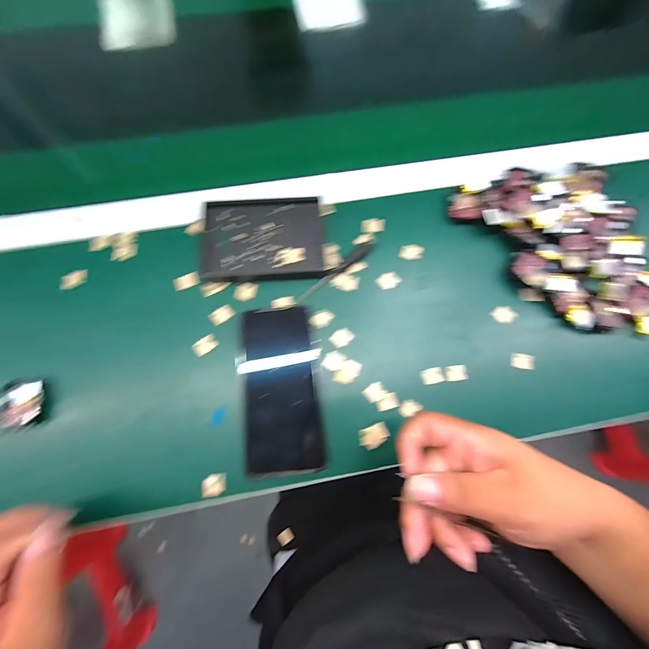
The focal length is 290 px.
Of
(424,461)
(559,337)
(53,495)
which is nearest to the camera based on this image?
(424,461)

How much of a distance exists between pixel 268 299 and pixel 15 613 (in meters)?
0.287

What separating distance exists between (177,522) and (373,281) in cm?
102.8

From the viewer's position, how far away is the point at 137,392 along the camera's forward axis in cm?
36.1

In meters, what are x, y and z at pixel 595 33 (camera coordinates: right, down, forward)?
(0.927, -0.993, 0.997)

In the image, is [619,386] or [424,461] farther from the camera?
[619,386]

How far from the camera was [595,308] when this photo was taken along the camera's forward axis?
31.6cm

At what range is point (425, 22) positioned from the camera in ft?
3.180

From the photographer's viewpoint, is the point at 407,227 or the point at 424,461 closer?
the point at 424,461

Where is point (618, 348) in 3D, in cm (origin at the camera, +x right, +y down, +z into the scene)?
(33.6, 2.7, 33.3)

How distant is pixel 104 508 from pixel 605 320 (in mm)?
576

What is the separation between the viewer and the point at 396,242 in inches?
13.44

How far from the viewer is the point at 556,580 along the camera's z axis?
280mm

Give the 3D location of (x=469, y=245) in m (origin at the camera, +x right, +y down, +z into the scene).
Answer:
(0.168, -0.092, 0.338)

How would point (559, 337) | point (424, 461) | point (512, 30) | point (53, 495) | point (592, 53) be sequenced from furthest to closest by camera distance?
1. point (592, 53)
2. point (512, 30)
3. point (559, 337)
4. point (53, 495)
5. point (424, 461)

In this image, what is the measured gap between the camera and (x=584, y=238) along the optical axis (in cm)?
32.4

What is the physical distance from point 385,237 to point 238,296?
18.2 cm

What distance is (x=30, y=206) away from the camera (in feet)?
2.214

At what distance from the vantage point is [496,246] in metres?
0.332

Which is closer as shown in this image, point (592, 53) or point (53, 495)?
point (53, 495)

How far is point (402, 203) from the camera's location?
1.154ft

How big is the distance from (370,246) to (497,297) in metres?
0.157

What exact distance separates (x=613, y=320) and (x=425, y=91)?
46.28 inches
